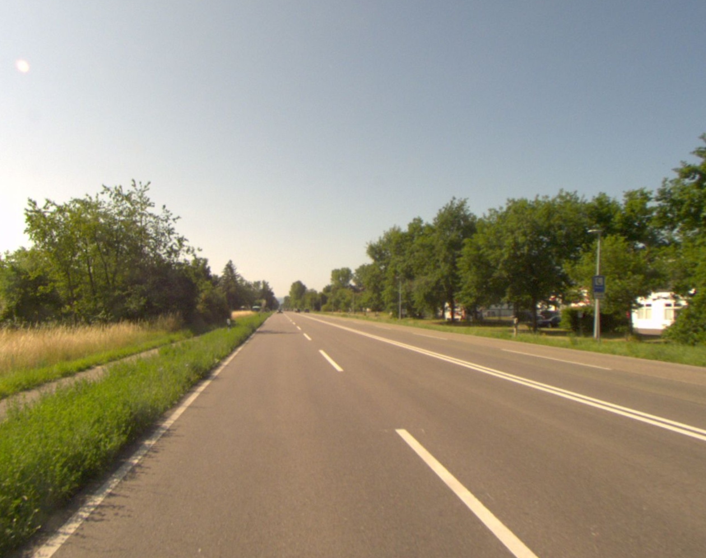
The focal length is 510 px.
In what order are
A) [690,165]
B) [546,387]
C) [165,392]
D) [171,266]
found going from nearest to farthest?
1. [165,392]
2. [546,387]
3. [690,165]
4. [171,266]

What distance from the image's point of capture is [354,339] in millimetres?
24475

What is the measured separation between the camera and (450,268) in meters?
58.2

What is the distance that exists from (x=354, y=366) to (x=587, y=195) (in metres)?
36.3

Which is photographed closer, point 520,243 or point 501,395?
point 501,395

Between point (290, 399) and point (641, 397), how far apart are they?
20.2ft

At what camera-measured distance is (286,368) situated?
1345 cm

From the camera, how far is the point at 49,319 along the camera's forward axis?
32.9m

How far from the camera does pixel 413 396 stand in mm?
9225

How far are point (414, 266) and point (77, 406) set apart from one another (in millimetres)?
68723

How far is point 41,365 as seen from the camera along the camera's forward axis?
11777 mm

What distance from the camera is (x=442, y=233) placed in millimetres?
61141

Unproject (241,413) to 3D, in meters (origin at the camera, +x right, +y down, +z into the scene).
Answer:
(-1.81, 2.13, 7.77)

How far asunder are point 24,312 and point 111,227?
8762 mm

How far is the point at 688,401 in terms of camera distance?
968 centimetres

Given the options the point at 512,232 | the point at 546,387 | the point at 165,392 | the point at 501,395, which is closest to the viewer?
the point at 165,392

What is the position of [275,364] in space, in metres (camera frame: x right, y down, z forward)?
(-2.37, 2.49, 14.56)

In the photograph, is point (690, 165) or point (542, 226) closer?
point (690, 165)

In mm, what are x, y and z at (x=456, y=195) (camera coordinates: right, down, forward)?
(11247, -9470, 62588)

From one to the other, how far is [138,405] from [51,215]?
34.7 meters

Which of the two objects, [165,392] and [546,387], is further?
[546,387]

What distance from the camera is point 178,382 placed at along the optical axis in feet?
29.8

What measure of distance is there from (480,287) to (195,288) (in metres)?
22.1
